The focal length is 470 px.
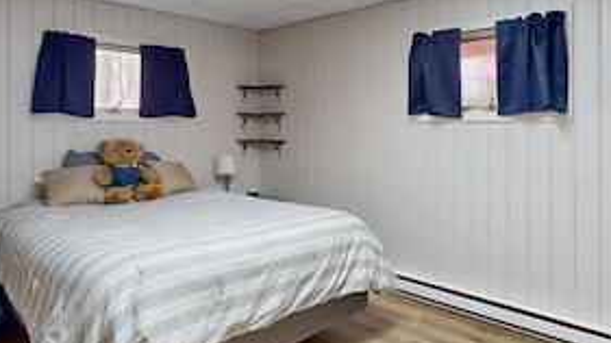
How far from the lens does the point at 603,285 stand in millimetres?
2592

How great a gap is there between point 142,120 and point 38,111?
775mm

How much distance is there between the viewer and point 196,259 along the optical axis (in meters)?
2.13

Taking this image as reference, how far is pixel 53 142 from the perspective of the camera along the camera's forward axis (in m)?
3.64

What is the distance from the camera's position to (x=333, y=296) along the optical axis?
2652 mm

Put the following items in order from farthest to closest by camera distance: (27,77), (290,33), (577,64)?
(290,33)
(27,77)
(577,64)

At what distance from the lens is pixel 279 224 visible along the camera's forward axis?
2.63m

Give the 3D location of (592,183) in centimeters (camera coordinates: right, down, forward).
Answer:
(167, 6, 259)

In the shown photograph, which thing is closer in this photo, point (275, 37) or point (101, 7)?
point (101, 7)

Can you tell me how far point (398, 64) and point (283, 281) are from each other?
198cm

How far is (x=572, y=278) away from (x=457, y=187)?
2.97ft

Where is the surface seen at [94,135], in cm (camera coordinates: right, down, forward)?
(-161, -32, 384)

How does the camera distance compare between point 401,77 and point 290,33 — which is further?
point 290,33

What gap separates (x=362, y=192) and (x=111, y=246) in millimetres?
2200

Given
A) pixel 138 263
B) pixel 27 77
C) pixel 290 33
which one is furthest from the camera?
pixel 290 33

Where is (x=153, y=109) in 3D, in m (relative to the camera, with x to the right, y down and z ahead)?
(-1.24, -0.55, 4.06)

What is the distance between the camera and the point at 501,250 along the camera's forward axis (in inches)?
120

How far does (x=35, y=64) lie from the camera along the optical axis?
350cm

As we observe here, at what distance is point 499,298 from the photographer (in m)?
3.07

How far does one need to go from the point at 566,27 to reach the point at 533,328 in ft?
5.97

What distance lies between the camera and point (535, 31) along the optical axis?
8.76 feet

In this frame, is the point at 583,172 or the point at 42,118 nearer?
the point at 583,172

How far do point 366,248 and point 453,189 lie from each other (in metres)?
0.90
